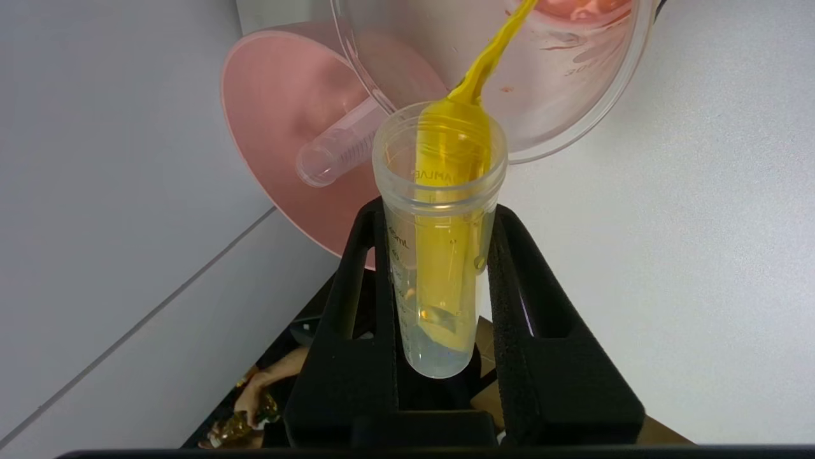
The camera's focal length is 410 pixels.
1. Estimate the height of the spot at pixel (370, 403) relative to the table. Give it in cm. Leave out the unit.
18.2
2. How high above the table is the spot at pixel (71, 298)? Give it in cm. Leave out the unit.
19.8
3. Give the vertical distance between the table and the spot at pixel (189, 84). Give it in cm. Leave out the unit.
5.8
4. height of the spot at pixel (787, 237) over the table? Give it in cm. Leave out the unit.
0.0
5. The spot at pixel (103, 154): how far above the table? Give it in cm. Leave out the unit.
13.0
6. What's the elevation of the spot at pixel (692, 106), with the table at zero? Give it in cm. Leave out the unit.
0.0
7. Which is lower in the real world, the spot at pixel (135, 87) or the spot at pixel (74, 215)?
spot at pixel (135, 87)
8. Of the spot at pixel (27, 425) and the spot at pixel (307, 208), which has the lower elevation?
spot at pixel (307, 208)
